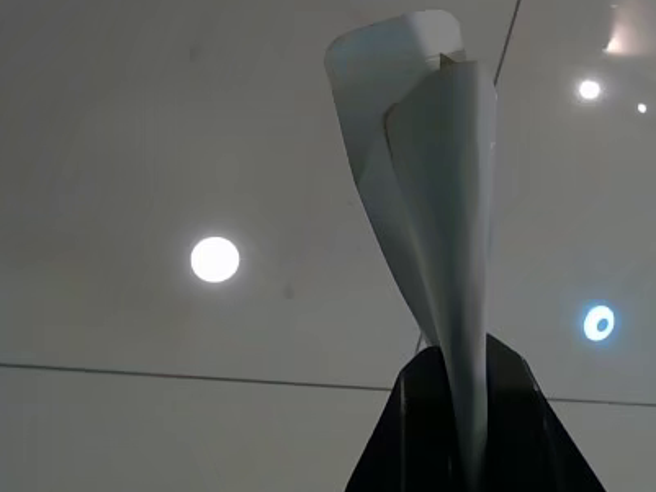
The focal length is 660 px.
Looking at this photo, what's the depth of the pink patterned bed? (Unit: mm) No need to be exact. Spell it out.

pink patterned bed not visible

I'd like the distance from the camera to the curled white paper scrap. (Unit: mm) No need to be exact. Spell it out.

eighty-four millimetres

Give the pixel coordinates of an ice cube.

not found

